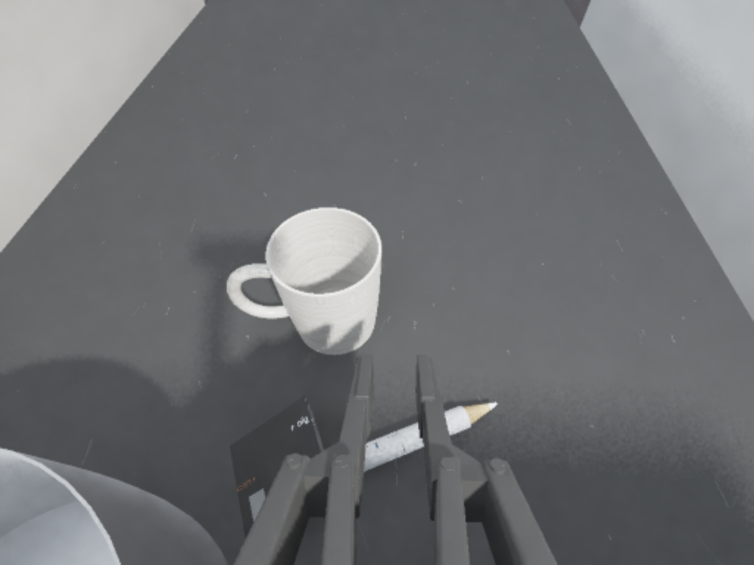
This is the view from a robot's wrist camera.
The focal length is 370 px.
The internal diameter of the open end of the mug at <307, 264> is 7.6 cm.
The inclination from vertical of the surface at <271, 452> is 57°.
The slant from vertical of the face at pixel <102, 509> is 0°.
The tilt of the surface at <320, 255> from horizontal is 87°.
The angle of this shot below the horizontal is 55°.
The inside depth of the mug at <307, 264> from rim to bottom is 9.8 cm.
